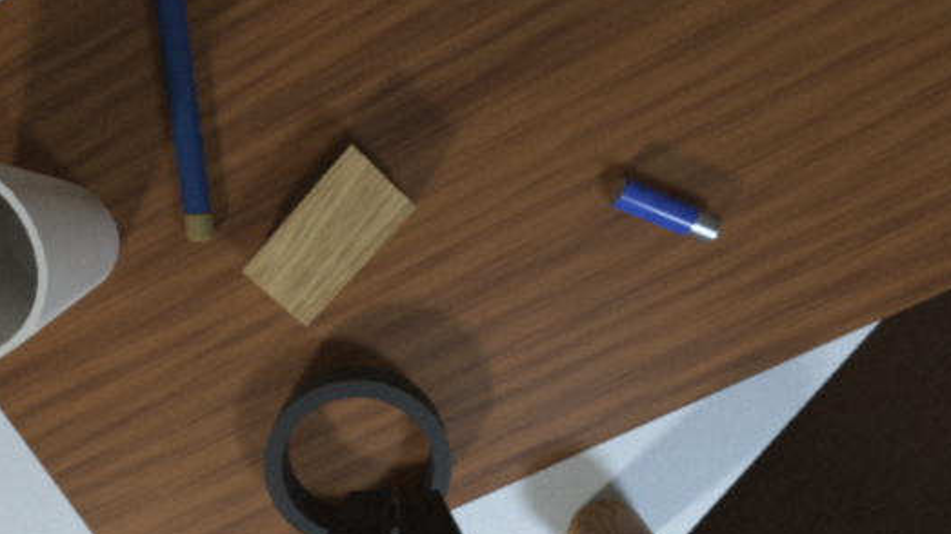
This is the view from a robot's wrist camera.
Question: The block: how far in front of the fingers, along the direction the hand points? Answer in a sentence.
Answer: In the gripper's forward direction, the gap from the tips to the block measures 16.4 centimeters.

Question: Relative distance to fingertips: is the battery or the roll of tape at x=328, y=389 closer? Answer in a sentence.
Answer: The fingertips lie closer to one of the battery and the roll of tape: the roll of tape.

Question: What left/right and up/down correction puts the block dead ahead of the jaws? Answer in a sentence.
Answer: The gripper is lined up with the block once it moves 2.8 centimeters to the left and 3.9 centimeters up.

